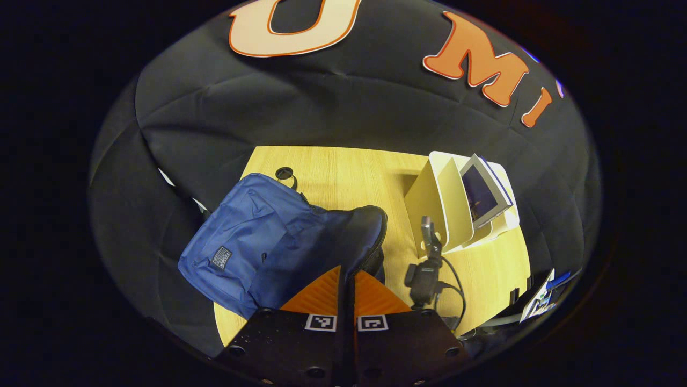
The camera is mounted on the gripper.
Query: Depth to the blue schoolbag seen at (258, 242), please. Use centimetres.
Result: 29.0
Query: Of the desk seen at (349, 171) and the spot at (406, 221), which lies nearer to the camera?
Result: spot at (406, 221)
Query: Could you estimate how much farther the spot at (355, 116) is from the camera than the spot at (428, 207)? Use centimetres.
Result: 6.9
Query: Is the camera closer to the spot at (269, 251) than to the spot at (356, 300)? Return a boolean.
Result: False
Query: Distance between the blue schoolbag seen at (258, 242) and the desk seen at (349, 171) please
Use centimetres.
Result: 37.9
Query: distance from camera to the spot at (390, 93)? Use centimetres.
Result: 36.2
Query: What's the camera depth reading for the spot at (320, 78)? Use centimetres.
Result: 31.8
